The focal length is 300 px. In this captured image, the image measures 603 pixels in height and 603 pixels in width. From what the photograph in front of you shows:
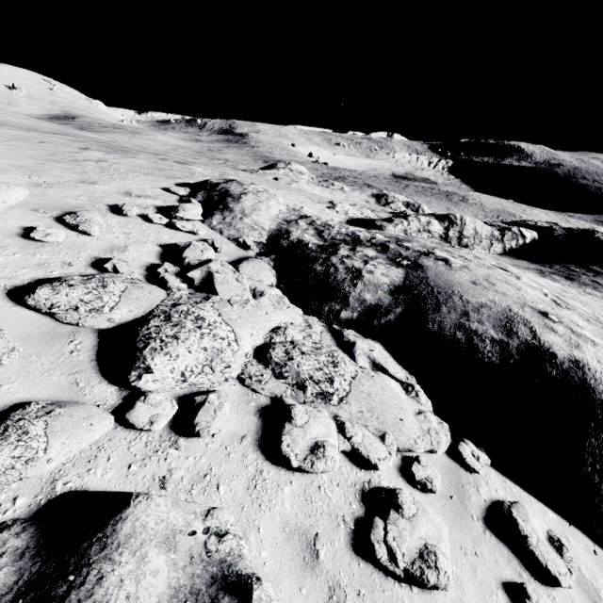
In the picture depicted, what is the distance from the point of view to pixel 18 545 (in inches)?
87.8

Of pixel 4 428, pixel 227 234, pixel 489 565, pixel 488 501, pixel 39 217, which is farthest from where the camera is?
pixel 227 234

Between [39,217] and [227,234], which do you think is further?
[227,234]

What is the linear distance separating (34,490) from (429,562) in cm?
399

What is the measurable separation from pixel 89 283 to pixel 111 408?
2197 millimetres

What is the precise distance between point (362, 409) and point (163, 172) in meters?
13.1

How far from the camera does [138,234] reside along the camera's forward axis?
23.5ft

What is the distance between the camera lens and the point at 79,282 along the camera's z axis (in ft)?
15.1

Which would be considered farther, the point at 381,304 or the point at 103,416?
the point at 381,304

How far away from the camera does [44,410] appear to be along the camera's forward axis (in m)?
3.10

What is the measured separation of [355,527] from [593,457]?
4.85m

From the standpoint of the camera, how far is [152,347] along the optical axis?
400 cm

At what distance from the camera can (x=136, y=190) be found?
9.49 metres

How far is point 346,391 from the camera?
4895 millimetres

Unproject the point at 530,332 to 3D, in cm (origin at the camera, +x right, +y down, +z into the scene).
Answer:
(474, 63, 622)

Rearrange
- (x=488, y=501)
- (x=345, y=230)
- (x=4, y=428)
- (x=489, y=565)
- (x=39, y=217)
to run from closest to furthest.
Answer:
(x=4, y=428) < (x=489, y=565) < (x=488, y=501) < (x=39, y=217) < (x=345, y=230)

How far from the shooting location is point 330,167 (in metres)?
78.3

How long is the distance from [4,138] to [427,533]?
51.5 feet

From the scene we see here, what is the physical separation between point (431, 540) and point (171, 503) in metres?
3.03

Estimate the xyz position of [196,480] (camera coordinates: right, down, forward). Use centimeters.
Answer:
(-113, 193, 324)

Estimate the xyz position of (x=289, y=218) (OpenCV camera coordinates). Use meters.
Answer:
(-0.41, -2.87, 10.38)

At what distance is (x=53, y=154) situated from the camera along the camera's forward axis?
1012cm

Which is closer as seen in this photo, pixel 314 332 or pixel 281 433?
pixel 281 433
